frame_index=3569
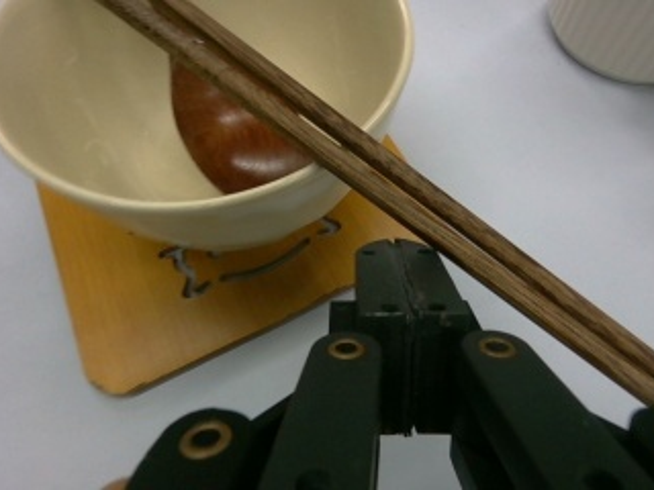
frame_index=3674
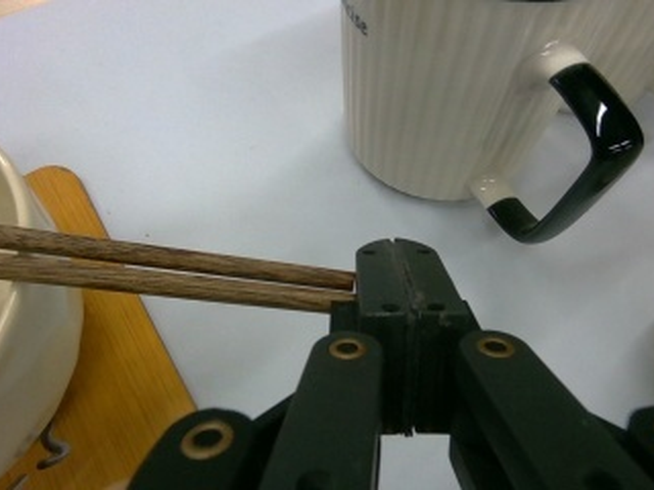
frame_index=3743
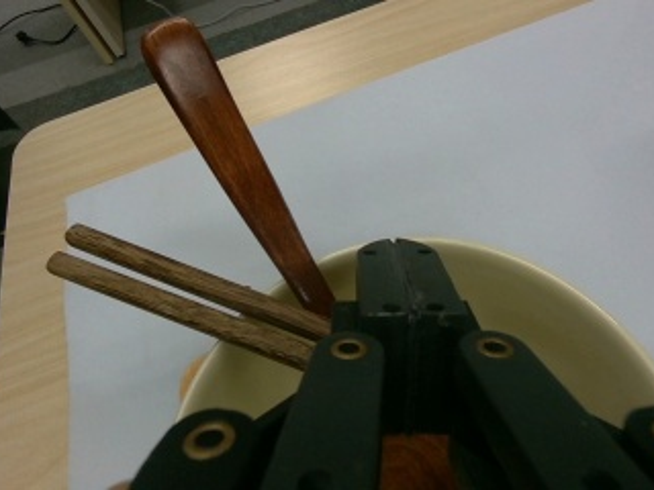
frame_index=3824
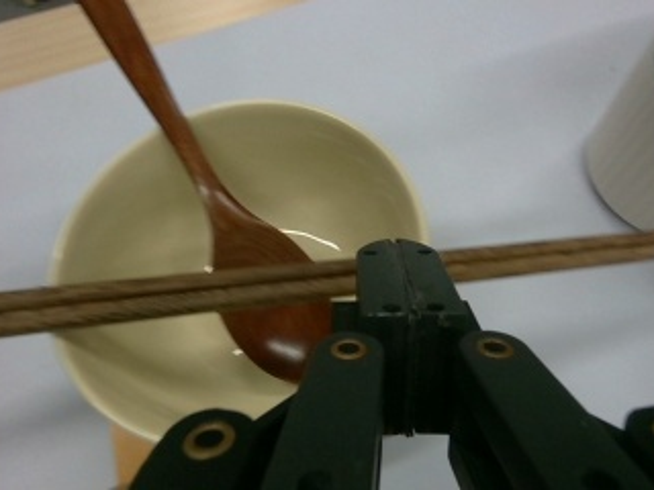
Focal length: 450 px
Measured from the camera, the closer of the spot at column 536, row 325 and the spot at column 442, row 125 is the spot at column 536, row 325.
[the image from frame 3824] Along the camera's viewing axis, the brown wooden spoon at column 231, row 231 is 17 cm out.
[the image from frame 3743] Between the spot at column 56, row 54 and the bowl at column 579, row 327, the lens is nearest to the bowl at column 579, row 327.
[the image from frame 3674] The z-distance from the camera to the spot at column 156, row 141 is 21 cm.
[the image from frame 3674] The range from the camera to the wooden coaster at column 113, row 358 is 16 cm.
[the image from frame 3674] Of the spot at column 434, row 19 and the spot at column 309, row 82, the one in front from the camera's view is the spot at column 434, row 19.
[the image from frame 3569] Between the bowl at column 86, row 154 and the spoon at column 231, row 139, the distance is 5 cm.
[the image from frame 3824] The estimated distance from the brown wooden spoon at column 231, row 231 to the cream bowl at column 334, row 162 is 5 cm.
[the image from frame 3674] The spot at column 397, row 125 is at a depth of 15 cm.
